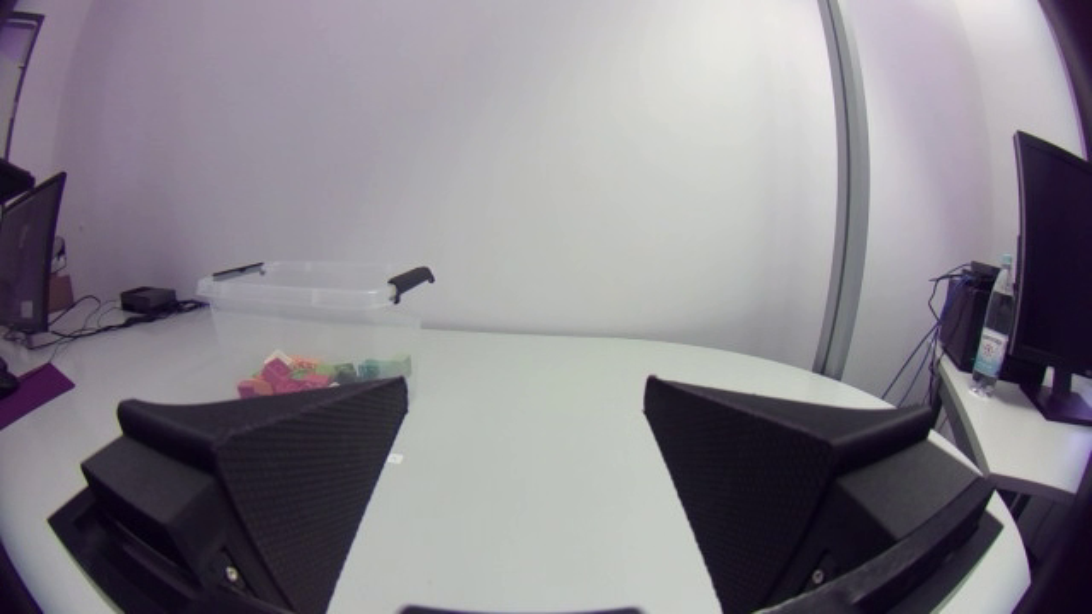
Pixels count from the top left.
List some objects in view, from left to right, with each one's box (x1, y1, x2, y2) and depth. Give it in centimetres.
clear plastic storage box: [196, 261, 433, 396]; 35.2 cm
pink block: [261, 358, 292, 384]; 37.2 cm

